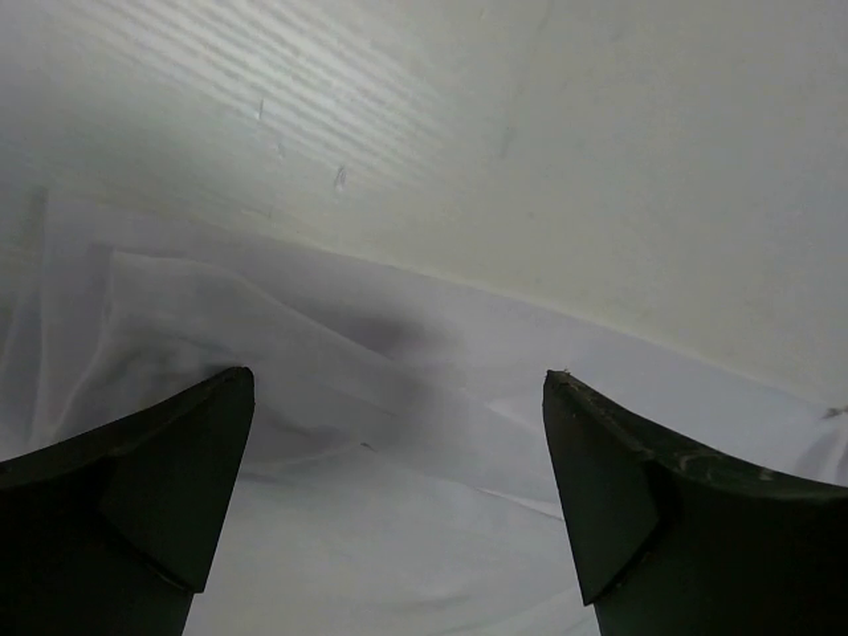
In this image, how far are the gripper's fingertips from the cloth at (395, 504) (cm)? 10.5 cm.
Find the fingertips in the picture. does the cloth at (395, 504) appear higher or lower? Lower.
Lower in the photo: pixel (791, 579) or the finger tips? Pixel (791, 579).
